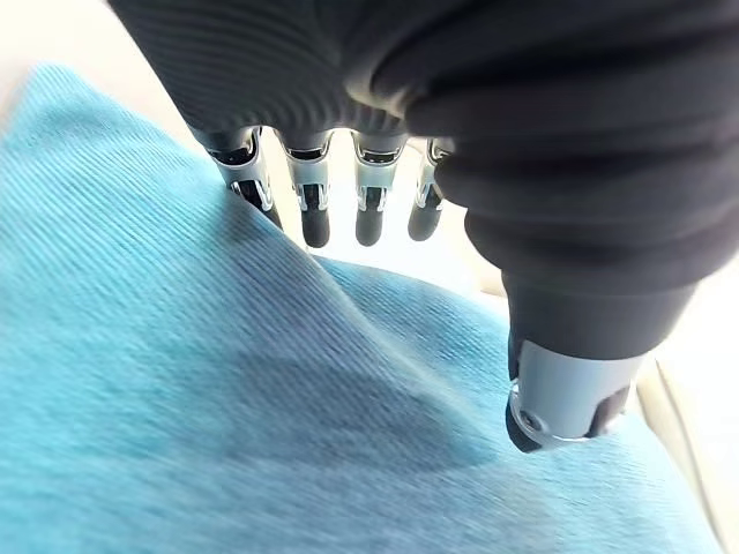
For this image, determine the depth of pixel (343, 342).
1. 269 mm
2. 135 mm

2.

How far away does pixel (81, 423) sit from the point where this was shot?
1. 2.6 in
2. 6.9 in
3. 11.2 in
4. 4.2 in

4.

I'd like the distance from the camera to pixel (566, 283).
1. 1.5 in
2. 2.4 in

2.

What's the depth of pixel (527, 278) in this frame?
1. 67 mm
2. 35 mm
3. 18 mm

1.

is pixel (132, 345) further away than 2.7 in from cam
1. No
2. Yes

2.

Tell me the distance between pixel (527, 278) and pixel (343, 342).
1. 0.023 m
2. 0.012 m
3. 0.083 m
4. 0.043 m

3.

